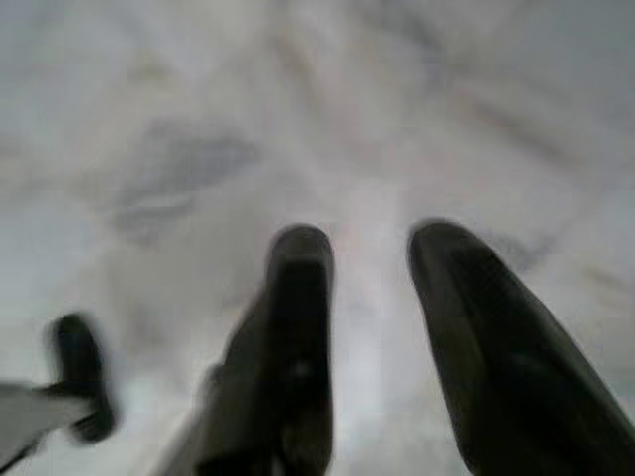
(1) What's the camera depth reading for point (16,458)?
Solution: About 44.2 cm from the camera.
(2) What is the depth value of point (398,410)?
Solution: Looks like 63.7 cm.
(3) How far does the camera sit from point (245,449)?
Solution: It's 9.2 cm away.
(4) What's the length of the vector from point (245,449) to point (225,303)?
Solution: Straight line: 56.4 cm.
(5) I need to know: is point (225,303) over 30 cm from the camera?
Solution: yes
